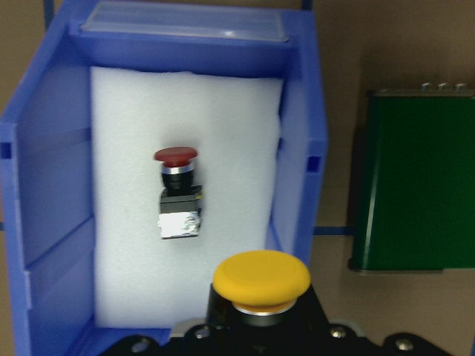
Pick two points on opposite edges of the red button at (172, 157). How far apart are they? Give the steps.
Physical size ~ 3.3 cm
Opposite edges: (154, 157), (194, 157)
Apparent size = 194 - 154 = 40 px
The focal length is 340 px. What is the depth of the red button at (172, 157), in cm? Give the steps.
Distance = focal length * physical size / apparent size = 340 * 3.3 / 40 = 28.1 cm
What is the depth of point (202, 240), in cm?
33.8
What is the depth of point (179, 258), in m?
0.341
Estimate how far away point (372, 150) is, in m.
0.288
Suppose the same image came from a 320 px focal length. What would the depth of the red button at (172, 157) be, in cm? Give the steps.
Distance = focal length * physical size / apparent size = 320 * 3.3 / 40 = 26.4 cm
